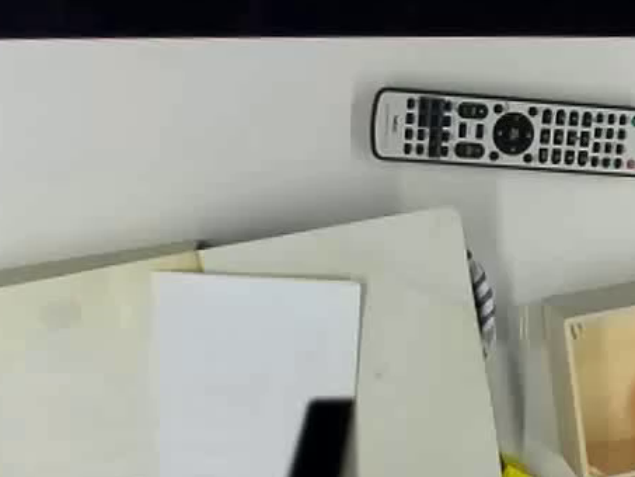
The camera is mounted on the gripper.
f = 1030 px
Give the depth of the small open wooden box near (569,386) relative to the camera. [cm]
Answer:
About 72.6 centimeters.
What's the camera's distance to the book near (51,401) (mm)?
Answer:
The book near (51,401) sits about 718 millimeters away.
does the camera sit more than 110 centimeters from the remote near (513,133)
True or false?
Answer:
false
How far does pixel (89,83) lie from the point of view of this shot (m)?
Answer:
That's 0.728 meters.
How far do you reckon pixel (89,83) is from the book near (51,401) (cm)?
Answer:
21.7 centimeters
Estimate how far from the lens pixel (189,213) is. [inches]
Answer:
29.3 inches.
